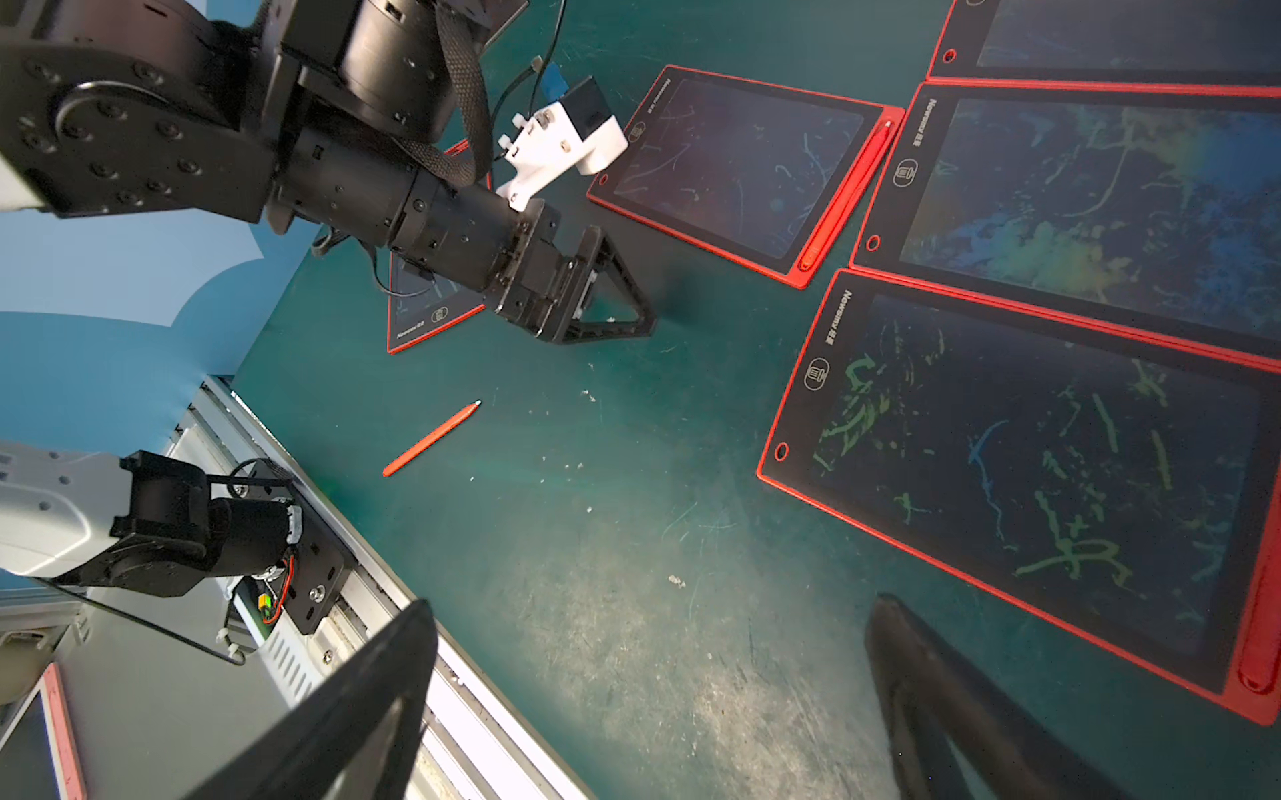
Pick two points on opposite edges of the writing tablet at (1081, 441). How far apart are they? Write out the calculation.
Real size: about 14.6 cm
Edges: (1006, 599), (1131, 338)
Size in pixels = sqrt((1131 - 1006)^2 + (599 - 338)^2) = 289 px
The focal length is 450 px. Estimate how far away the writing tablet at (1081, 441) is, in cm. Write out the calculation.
Distance from the camera = focal length * real size / size in pixels = 450 * 14.6 / 289 = 22.7 cm
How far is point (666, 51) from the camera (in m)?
0.45
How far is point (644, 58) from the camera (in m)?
0.46
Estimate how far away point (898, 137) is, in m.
0.32
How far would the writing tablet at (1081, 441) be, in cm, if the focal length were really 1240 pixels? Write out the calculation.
Distance from the camera = focal length * real size / size in pixels = 1240 * 14.6 / 289 = 62.6 cm
